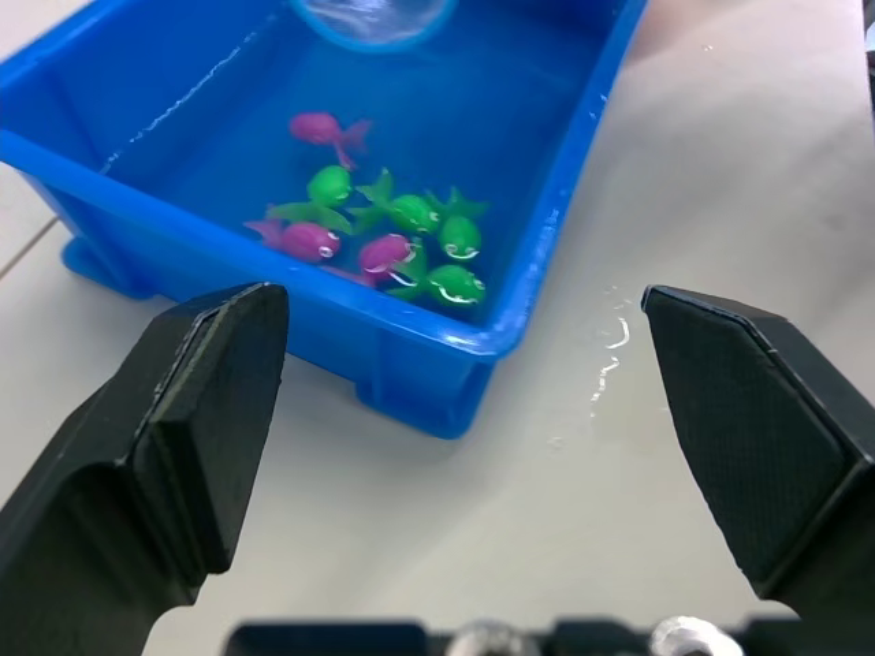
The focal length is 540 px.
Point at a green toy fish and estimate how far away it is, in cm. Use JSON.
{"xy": [330, 190], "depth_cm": 23.1}
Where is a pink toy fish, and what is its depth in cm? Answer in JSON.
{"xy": [317, 129], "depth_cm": 24.6}
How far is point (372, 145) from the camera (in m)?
0.258
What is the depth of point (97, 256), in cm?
19.3
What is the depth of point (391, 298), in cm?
15.3
